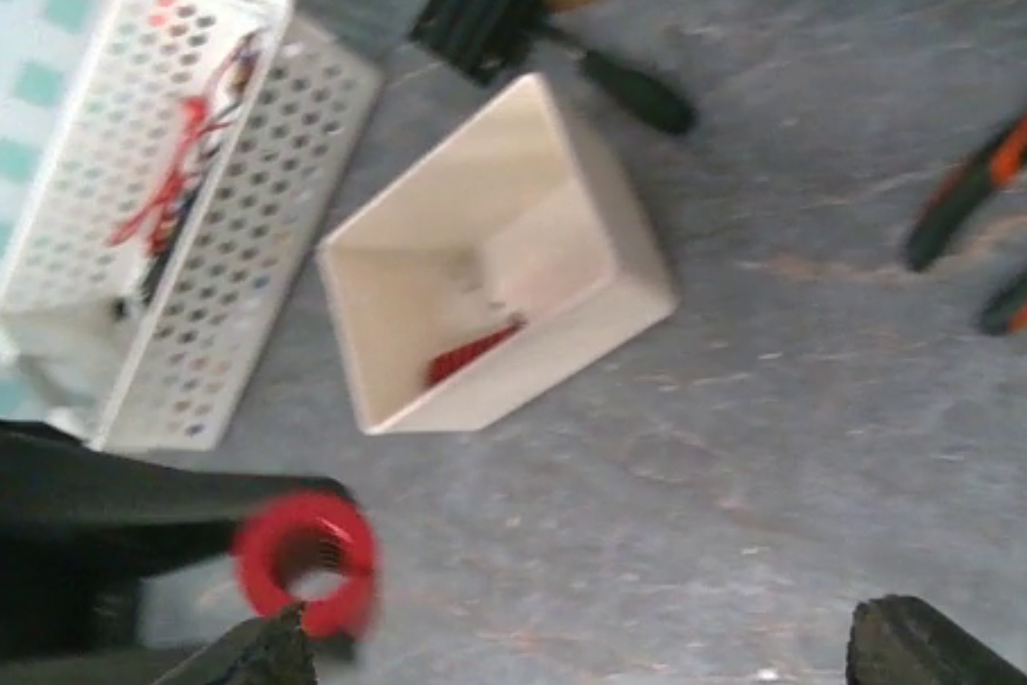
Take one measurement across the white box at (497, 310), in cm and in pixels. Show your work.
True size ~ 12.2 cm
Edge pixels: (410, 167), (548, 392)
Apparent size = sqrt((548 - 410)**2 + (392 - 167)**2) = 264 px
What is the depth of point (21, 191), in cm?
65.7
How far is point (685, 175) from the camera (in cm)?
40.6
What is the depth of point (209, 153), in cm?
63.0
